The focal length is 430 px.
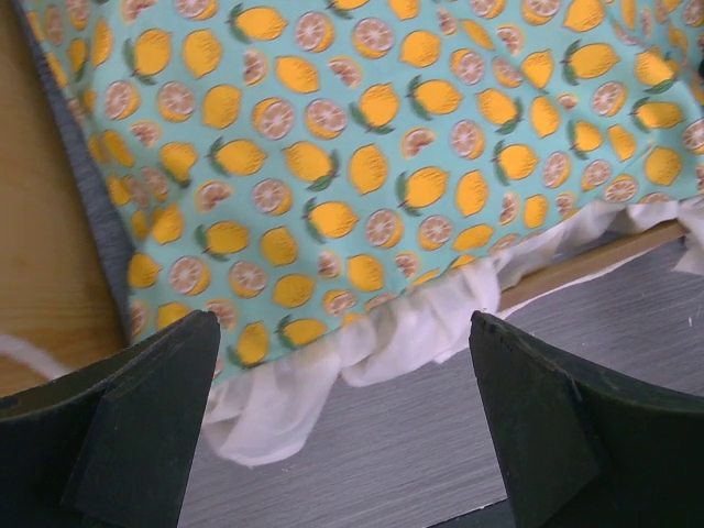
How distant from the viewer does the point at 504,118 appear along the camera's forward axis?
23.8cm

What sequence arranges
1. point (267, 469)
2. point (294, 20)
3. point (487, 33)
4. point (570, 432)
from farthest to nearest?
point (267, 469), point (487, 33), point (294, 20), point (570, 432)

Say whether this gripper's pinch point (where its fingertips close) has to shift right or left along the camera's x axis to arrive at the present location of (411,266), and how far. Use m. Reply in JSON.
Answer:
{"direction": "right", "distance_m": 0.037}

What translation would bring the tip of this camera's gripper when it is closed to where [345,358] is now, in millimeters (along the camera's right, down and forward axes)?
(-1, 34, 97)

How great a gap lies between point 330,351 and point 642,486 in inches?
7.28

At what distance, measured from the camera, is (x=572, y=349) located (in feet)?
1.28

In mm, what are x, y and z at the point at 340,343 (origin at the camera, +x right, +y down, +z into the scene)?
(-7, 44, 244)

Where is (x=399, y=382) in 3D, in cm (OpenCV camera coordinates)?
(4.0, 9.9, 37.1)

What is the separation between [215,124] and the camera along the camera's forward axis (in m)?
0.21

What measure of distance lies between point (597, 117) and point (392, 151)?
13.5 centimetres

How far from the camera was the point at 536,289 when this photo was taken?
32.1cm

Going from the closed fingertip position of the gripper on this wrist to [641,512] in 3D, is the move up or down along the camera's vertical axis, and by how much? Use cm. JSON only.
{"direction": "down", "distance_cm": 2.0}

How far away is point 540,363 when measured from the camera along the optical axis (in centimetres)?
9.4

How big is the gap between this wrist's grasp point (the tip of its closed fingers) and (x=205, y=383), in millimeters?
49

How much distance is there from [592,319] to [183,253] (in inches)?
14.07

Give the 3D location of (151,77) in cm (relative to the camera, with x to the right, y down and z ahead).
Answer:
(-9.9, -9.2, 20.9)

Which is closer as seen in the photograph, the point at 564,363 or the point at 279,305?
the point at 564,363

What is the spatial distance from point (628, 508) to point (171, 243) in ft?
0.69

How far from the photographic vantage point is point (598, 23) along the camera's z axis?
0.821 ft

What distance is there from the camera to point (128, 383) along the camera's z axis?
87 mm

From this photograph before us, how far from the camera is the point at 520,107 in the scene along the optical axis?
239 millimetres

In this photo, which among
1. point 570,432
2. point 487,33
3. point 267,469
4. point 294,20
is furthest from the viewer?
point 267,469

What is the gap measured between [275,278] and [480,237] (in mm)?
120

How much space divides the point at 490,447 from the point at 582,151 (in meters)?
0.26

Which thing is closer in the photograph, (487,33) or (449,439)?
(487,33)

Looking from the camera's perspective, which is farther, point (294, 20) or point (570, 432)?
point (294, 20)

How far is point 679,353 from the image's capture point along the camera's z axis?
1.318 ft
